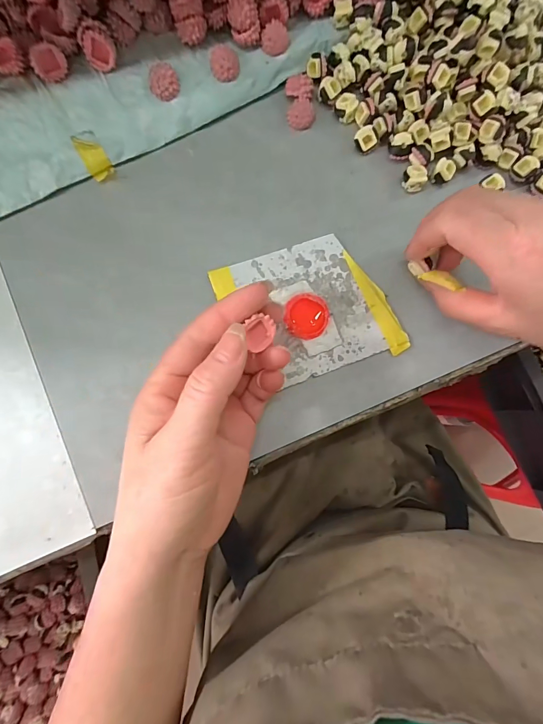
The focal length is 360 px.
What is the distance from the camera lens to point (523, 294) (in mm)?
184

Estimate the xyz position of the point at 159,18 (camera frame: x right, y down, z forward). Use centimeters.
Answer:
(-7.5, -22.9, 23.9)

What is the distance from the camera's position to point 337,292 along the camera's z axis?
0.245 meters

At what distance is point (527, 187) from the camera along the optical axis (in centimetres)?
26.5

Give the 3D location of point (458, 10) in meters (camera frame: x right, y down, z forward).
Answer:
(0.129, -0.244, 0.248)

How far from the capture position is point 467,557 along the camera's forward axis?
0.210 m

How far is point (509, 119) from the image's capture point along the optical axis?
0.254 metres

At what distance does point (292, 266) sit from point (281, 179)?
0.067 m

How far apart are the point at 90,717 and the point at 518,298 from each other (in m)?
0.311

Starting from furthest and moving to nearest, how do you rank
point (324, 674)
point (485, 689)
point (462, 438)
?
1. point (462, 438)
2. point (324, 674)
3. point (485, 689)

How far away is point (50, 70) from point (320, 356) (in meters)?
0.251

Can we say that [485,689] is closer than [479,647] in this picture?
Yes

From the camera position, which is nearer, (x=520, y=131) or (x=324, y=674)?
(x=324, y=674)

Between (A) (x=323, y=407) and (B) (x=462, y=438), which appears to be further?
(B) (x=462, y=438)

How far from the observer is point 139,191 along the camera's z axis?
0.808 ft

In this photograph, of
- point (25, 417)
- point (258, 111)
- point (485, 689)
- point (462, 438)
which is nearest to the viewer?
point (485, 689)

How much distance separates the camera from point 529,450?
0.540m

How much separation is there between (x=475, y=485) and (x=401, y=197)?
1.084 ft

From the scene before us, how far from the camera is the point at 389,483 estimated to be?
1.211ft

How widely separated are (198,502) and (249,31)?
0.293 metres

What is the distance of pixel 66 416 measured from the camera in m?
0.225

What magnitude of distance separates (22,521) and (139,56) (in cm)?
30.9

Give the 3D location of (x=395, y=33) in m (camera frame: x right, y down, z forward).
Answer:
(0.085, -0.225, 0.245)
